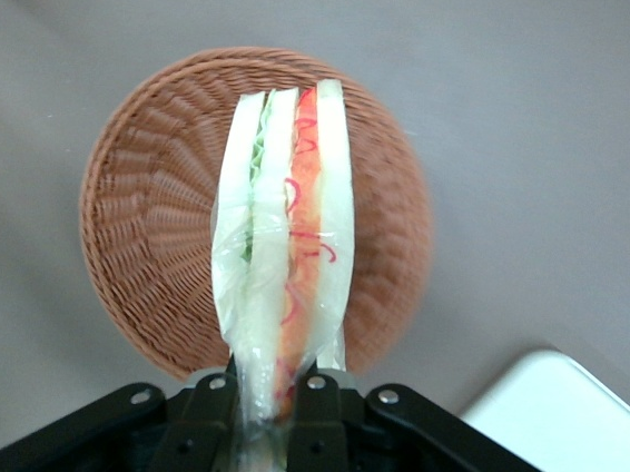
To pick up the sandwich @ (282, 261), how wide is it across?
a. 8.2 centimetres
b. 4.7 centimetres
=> b.
